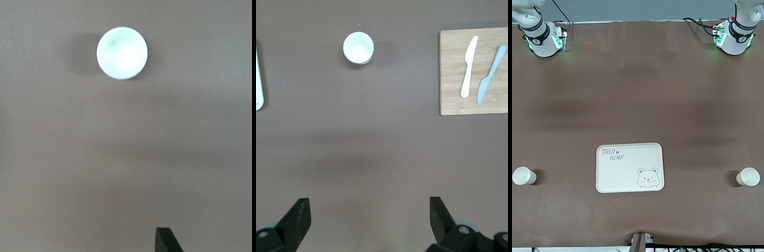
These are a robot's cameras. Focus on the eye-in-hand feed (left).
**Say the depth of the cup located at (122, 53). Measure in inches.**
About 18.2 inches from the camera.

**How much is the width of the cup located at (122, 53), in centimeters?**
Somewhere near 8.0 centimeters.

